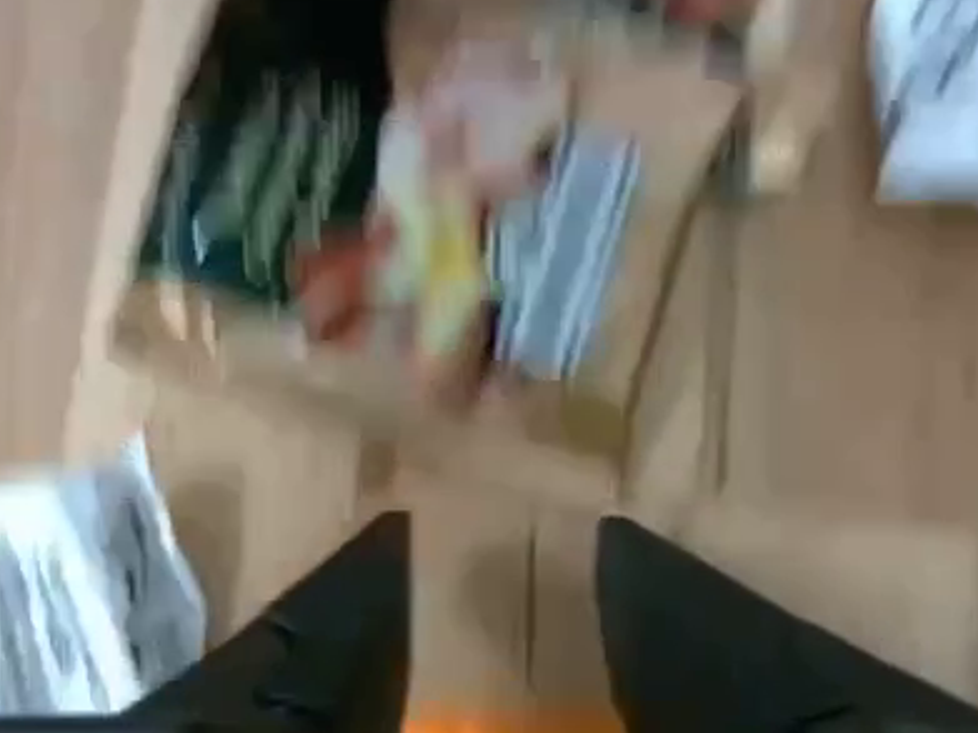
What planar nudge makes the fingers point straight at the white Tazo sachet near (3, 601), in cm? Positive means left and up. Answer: (7.3, -0.8)
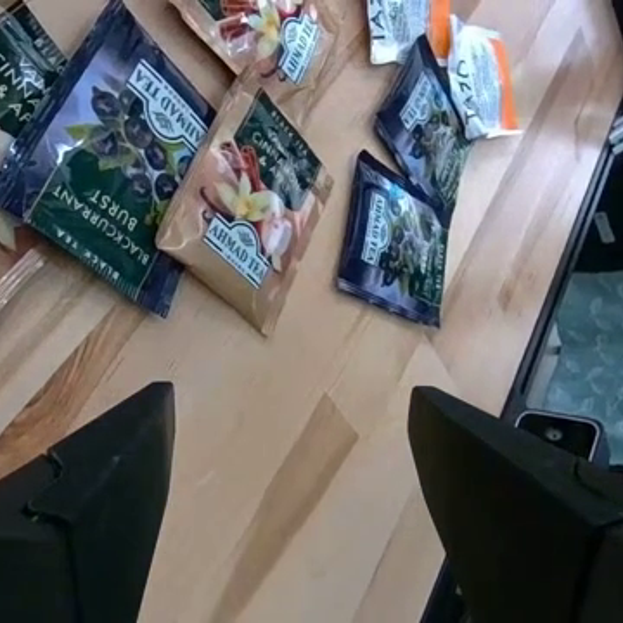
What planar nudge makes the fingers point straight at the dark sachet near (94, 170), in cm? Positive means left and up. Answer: (5.7, 4.0)
